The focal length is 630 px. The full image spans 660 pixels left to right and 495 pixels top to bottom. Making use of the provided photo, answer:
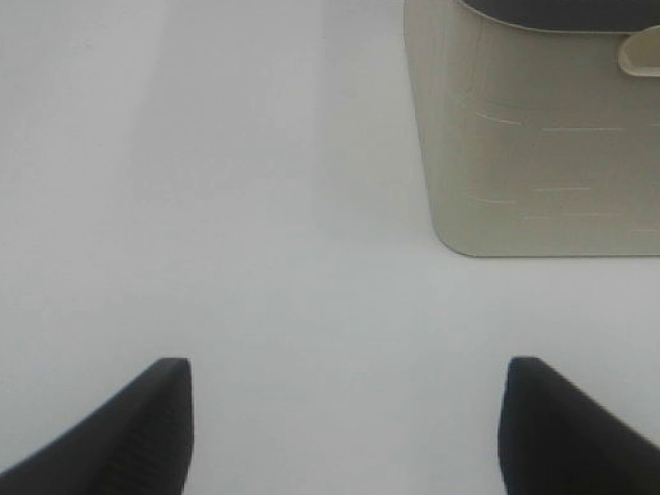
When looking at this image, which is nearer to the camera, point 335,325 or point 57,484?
point 57,484

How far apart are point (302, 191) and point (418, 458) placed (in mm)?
233

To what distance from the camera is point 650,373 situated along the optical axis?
0.409 metres

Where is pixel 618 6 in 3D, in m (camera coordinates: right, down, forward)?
(0.135, -0.112, 0.294)

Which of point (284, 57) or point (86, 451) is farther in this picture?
point (284, 57)

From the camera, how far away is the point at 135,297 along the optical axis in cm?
44.7

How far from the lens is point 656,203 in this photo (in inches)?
16.53

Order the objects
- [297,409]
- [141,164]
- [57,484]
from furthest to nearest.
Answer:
[141,164] → [297,409] → [57,484]

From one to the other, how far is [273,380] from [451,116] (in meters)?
0.199

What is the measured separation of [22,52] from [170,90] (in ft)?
0.531

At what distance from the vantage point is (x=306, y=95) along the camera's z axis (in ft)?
1.951

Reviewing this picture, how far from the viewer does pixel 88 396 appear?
400 millimetres

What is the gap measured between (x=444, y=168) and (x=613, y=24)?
0.468ft

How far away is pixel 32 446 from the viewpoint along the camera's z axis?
37.9 cm

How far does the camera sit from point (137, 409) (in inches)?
3.77

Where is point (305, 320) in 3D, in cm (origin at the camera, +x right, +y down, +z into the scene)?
(-1.7, 5.0, 43.5)

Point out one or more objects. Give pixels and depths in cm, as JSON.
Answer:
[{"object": "bare white table", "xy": [194, 147], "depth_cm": 54.4}, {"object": "beige bin", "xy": [575, 147], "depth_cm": 37.3}]

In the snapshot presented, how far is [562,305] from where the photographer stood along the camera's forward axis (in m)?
0.444
